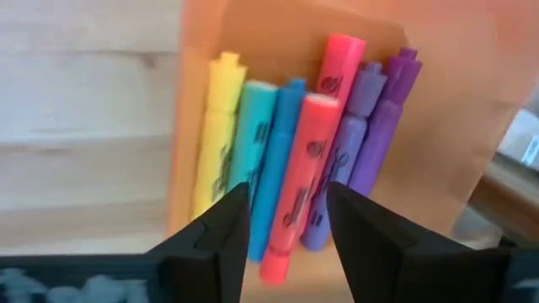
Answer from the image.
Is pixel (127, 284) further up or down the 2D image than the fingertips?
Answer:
down
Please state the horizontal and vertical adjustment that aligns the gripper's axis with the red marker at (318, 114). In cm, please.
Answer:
1.3 right, then 2.5 up
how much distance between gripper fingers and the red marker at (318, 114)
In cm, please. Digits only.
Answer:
4.4
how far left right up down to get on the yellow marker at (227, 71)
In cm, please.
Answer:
3.0 left, then 4.4 up
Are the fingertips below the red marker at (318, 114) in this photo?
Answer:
yes
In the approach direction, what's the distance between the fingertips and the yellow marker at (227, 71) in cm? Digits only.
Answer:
4.2
